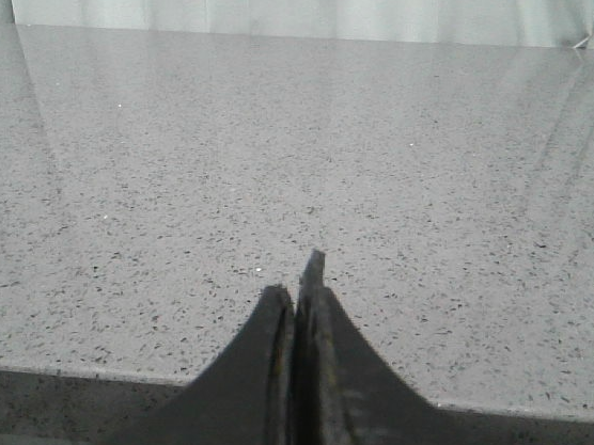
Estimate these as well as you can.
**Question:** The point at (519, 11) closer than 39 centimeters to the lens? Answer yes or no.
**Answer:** no

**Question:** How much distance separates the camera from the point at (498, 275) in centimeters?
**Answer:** 25.0

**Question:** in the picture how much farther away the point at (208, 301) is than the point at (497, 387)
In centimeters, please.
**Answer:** 3.9

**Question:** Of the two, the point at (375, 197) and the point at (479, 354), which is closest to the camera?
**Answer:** point at (479, 354)

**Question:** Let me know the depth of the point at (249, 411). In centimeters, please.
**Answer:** 6.8

